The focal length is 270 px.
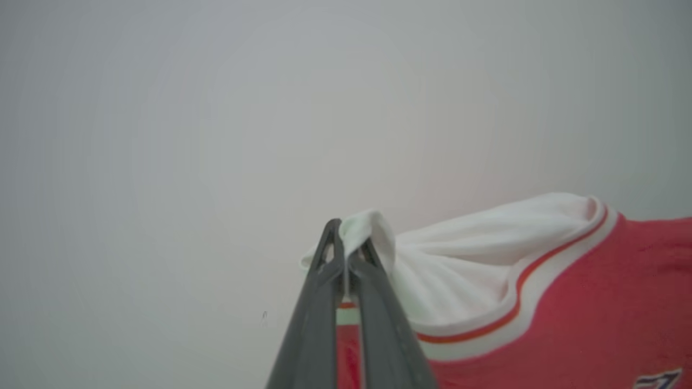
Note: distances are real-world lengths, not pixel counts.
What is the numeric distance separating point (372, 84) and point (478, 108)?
0.421 feet

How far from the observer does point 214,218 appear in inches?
12.05

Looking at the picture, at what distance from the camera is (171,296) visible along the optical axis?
0.304 metres

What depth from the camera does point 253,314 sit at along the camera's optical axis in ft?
0.992

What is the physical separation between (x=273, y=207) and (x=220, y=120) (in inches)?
4.64

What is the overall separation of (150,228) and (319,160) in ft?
0.701

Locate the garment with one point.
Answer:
(567, 313)

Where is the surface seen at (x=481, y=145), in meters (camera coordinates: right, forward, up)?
(0.158, 0.308, 0.048)

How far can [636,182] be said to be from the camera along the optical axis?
0.305m

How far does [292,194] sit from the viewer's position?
0.305m

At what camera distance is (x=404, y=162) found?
305 mm

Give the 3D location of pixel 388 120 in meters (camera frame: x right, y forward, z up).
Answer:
(0.049, 0.306, 0.076)

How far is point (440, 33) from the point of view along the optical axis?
310 millimetres

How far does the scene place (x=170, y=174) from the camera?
305 millimetres

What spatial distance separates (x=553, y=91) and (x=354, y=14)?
0.256 m
